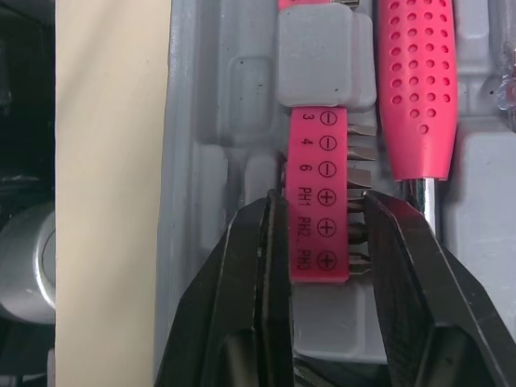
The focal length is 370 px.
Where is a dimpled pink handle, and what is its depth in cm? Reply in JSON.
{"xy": [415, 60], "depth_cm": 9.6}
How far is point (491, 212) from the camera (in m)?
0.09
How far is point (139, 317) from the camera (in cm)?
11.6
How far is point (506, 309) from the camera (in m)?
0.09
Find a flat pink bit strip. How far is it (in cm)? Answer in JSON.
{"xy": [316, 164], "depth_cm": 9.8}
